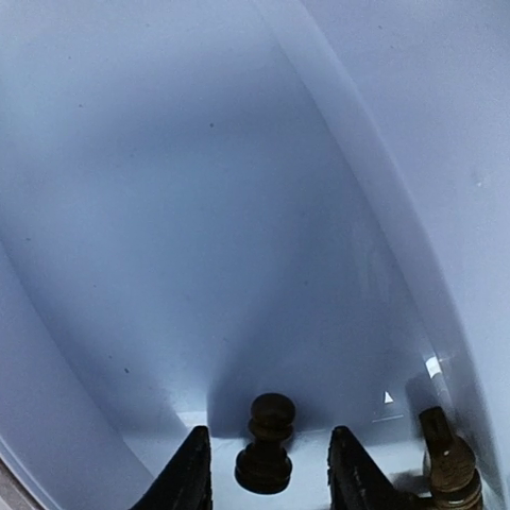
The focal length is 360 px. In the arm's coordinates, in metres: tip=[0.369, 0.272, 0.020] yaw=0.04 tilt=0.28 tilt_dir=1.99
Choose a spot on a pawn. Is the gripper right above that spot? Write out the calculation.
Pawn: pixel (262, 464)
Going straight down, the gripper lands at: (270, 445)
Gap right in the picture ≈ -0.001 m
Gap up in the picture ≈ -0.001 m
Picture right, in the arm's axes = (cos(yaw), sin(yaw)) = (cos(0.04), sin(0.04)) = (0.999, 0.040)
Picture up, in the arm's axes = (-sin(yaw), cos(yaw)) = (-0.040, 0.999)
Move = gap right × picture right + gap up × picture up = -0.001 × (0.999, 0.040) + (-0.001) × (-0.040, 0.999) = (-0.001, -0.001) m
Goal = tip + move = (0.369, 0.272) + (-0.001, -0.001) = (0.368, 0.271) m
Distance to move = √((-0.001)² + (-0.001)²) = 0.001 m
Lined up (within 0.02 m)? 0.001 < 0.02, so yes
